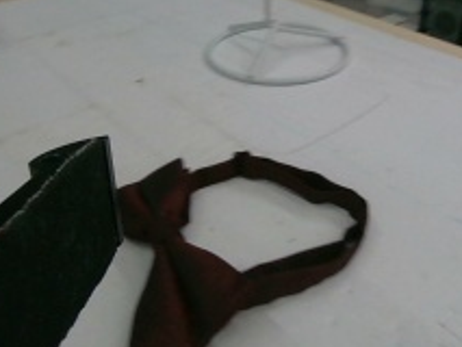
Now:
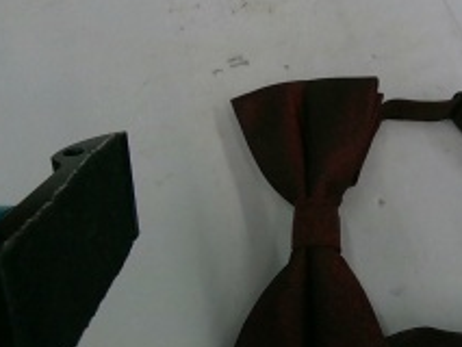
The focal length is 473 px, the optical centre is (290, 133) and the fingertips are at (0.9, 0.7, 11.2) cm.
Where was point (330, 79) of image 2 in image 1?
[153, 173]
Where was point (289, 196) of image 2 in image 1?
[146, 235]
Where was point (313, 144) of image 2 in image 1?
[152, 203]
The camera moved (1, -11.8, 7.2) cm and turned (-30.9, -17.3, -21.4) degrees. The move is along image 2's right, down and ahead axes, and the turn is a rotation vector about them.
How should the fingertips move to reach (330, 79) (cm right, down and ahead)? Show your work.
Same point in image 1: (153, 173)
Lens distortion: small
Without the rotation = (153, 173) rotated by (30.9, 17.3, 21.4) degrees = (338, -122)
Shift in y = -122 - 79 = -201 px
Pixels from centre = -122 - 133 = -255 px
Depth = (focal length · move down - pixels from centre · move ahead) / shift = (473 · (-11.8) - (-255) · 7.2) / (-201) = (-5581.4 - (-1836)) / (-201) = -3745.4 / (-201) = 18.6 cm
Right of the camera = (x - centre x) · depth / focal length = (330 - 290) · 18.6 / 473 = 1.6 cm
Down from the camera = (y - centre y) · depth / focal length = (79 - 133) · 18.6 / 473 = -2.1 cm
From the fingertips = (right, down, depth) - fingertips = (1.6, -2.1, 18.6) - (0.9, 0.7, 11.2) = (0.7, -2.8, 7.4) cm
If I closed now, would that point be between the fingertips? no
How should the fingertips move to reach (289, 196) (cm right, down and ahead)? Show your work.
Same point in image 1: (146, 235)
Lens distortion: small
Without the rotation = (146, 235) rotated by (30.9, 17.3, 21.4) degrees = (312, -56)
Shift in y = -56 - 196 = -252 px
Pixels from centre = -56 - 133 = -189 px
Depth = (focal length · move down - pixels from centre · move ahead) / shift = (473 · (-11.8) - (-189) · 7.2) / (-252) = (-5581.4 - (-1360.8)) / (-252) = -4220.6 / (-252) = 16.7 cm
Right of the camera = (x - centre x) · depth / focal length = (289 - 290) · 16.7 / 473 = 0.0 cm
Down from the camera = (y - centre y) · depth / focal length = (196 - 133) · 16.7 / 473 = 2.2 cm
From the fingertips = (right, down, depth) - fingertips = (0.0, 2.2, 16.7) - (0.9, 0.7, 11.2) = (-0.9, 1.5, 5.5) cm
If I closed now, would that point be between the fingertips? no
